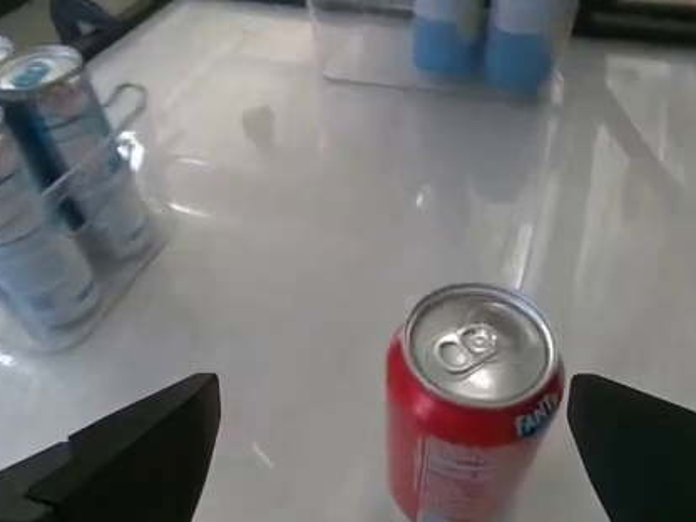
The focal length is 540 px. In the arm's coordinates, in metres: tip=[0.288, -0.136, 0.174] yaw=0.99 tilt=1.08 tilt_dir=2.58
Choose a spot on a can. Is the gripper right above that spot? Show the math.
Can: at (472, 410)
Going straight down, the gripper lands: below the image
Offset right in the image ≈ 0.028 m
Offset up in the image ≈ 0.039 m
Image right, in the arm's axes = (cos(yaw), sin(yaw)) = (cos(0.99), sin(0.99)) = (0.549, 0.836)
Image up, in the arm's axes = (-sin(yaw), cos(yaw)) = (-0.836, 0.549)
Move = offset right × image right + offset up × image up = 0.028 × (0.549, 0.836) + 0.039 × (-0.836, 0.549) = (-0.017, 0.045) m
Goal = tip + move = (0.288, -0.136) + (-0.017, 0.045) = (0.271, -0.091) m
Distance to move = √((-0.017)² + 0.045²) = 0.048 m
Lined up (within 0.02 m)? 0.048 ≥ 0.02, so no
